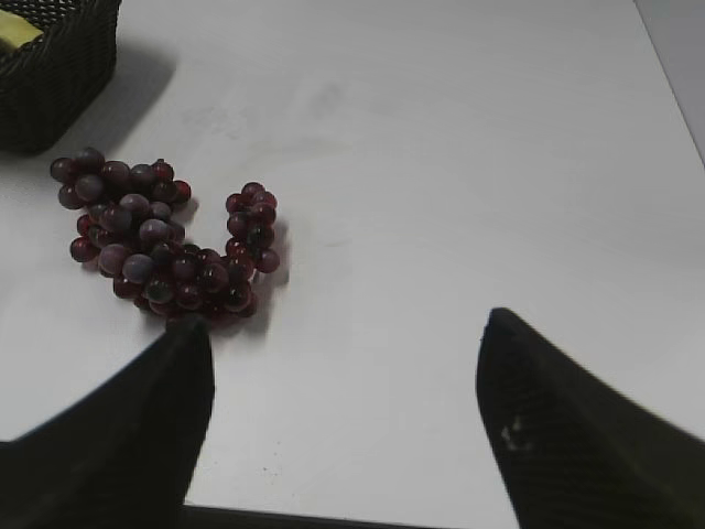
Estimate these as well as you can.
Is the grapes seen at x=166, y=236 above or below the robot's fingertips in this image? In the image, the grapes seen at x=166, y=236 is above the robot's fingertips.
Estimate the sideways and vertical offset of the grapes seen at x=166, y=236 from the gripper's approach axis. It's 111 millimetres left and 64 millimetres down.
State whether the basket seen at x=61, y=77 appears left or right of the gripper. left
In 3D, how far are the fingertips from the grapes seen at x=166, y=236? Looks like 252 millimetres.
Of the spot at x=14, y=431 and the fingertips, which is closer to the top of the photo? The fingertips are nearer the top of the photo than the spot at x=14, y=431.
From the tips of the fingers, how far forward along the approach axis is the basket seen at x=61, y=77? About 331 millimetres, forward only.
